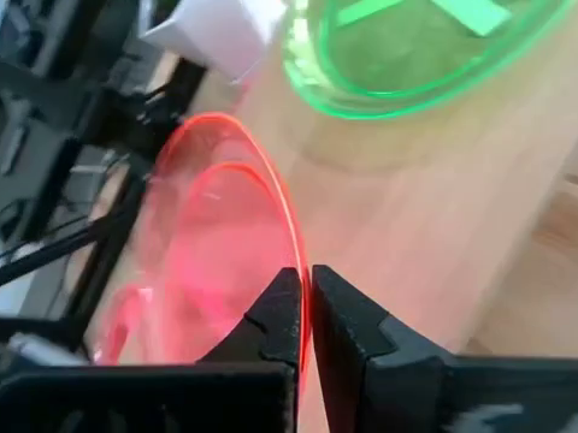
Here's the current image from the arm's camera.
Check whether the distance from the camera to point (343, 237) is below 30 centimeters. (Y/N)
Y
